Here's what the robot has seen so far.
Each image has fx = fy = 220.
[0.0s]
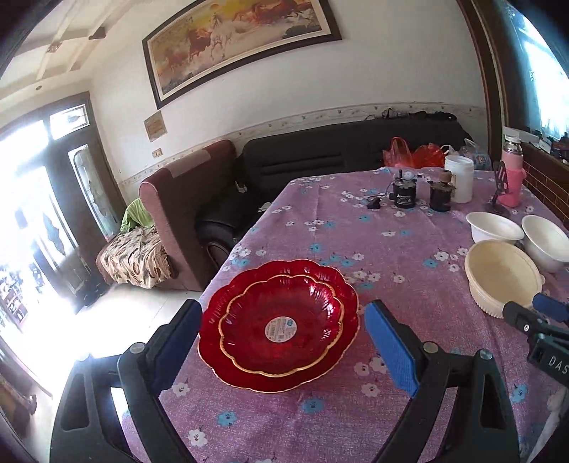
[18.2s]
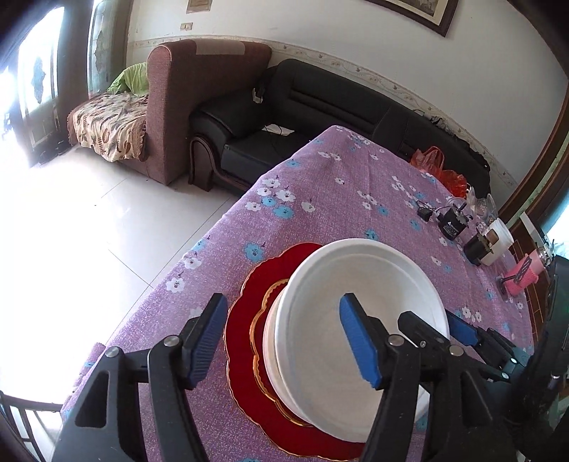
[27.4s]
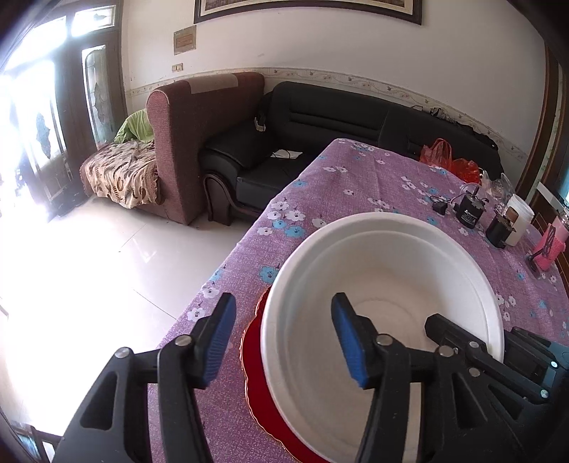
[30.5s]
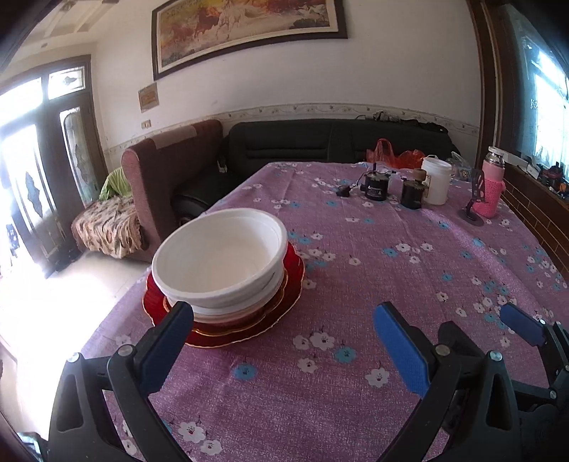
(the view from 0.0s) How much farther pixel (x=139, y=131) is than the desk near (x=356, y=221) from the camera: 152 cm.
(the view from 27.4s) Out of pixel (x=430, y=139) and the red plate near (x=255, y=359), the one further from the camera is pixel (x=430, y=139).
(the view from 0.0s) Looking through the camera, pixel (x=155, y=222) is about 123 cm away.
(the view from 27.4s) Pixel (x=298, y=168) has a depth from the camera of 124 cm.
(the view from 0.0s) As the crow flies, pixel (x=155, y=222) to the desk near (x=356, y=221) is 125 cm.
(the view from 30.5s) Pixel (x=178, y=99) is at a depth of 169 cm.
